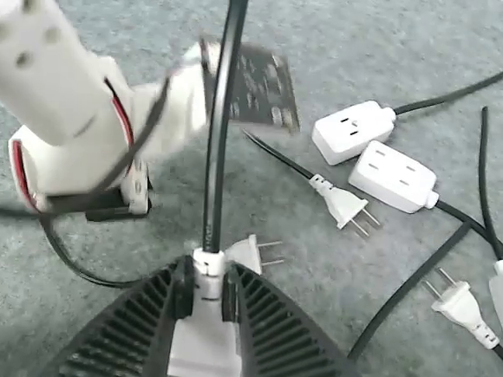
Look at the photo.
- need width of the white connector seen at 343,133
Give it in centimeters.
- about 3.3 centimetres
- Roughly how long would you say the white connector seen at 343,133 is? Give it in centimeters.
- about 6.0 centimetres
